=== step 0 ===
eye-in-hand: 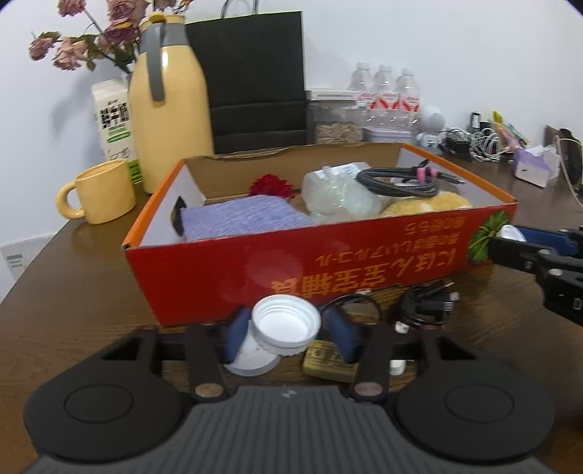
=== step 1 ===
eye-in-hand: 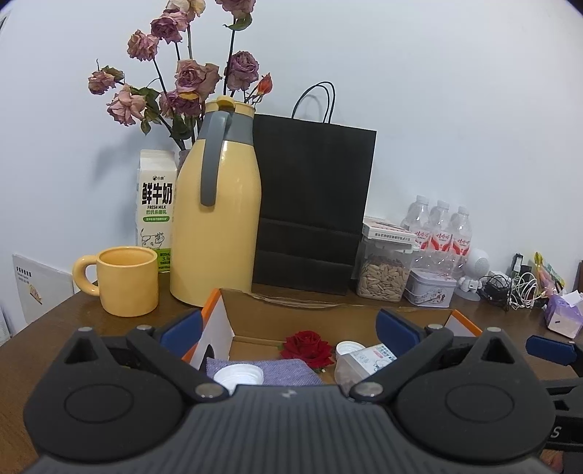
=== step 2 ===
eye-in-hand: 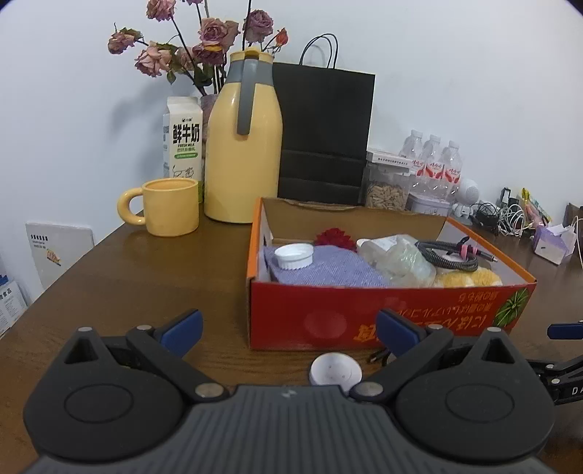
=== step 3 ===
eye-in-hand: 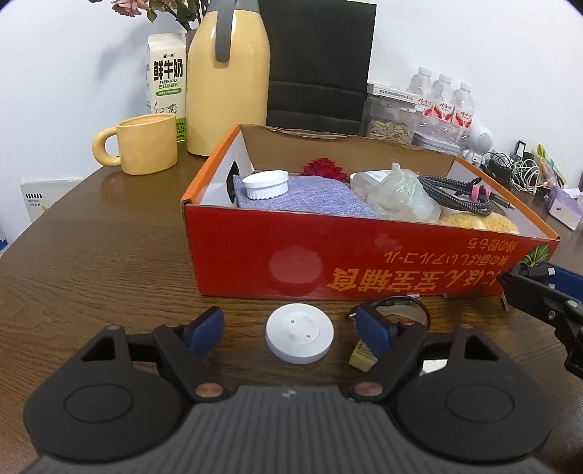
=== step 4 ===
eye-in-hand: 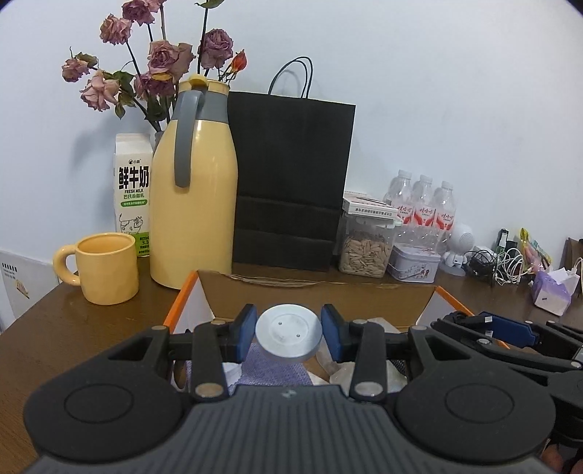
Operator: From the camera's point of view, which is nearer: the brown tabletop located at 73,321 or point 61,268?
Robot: Should be the brown tabletop located at 73,321.
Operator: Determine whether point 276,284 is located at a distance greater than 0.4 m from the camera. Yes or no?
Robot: no
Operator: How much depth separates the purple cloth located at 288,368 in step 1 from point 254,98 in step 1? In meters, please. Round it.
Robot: My estimate is 0.13 m.
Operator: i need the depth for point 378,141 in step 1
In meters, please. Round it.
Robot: The depth is 0.58 m.
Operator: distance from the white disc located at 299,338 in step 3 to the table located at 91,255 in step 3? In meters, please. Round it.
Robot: ~0.20 m
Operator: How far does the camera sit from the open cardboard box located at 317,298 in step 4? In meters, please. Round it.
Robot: I'd say 0.33 m.
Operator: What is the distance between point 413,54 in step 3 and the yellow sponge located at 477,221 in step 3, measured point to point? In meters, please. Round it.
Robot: My estimate is 0.55 m.
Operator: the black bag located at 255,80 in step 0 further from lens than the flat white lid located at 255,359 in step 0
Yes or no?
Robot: yes
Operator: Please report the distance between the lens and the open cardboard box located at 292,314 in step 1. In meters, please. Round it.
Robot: Approximately 0.32 m.
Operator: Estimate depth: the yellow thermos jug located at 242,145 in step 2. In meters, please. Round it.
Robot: That's 0.42 m.
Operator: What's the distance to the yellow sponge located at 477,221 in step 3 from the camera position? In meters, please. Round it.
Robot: About 0.20 m.
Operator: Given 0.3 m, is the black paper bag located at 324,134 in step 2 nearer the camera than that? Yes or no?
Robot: no
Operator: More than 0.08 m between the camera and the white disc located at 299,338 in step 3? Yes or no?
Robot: yes
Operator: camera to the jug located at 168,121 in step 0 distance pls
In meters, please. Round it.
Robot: Maybe 0.36 m.
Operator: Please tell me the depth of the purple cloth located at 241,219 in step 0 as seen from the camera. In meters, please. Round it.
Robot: Depth: 0.23 m.
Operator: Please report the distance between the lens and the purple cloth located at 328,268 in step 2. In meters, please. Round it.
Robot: The camera is 0.27 m from the purple cloth located at 328,268 in step 2.
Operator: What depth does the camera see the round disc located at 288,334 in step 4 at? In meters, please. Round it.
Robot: The camera is 0.13 m from the round disc located at 288,334 in step 4.
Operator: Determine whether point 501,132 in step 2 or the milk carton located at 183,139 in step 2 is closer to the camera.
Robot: The milk carton located at 183,139 in step 2 is closest.
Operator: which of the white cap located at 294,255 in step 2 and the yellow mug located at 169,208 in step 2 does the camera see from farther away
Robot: Farther: the yellow mug
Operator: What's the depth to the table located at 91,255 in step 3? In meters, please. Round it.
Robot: 0.20 m.
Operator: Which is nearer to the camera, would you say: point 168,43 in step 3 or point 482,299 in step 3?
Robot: Point 482,299 in step 3, it seems.
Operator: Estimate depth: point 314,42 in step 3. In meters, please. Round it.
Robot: Estimated at 0.42 m.
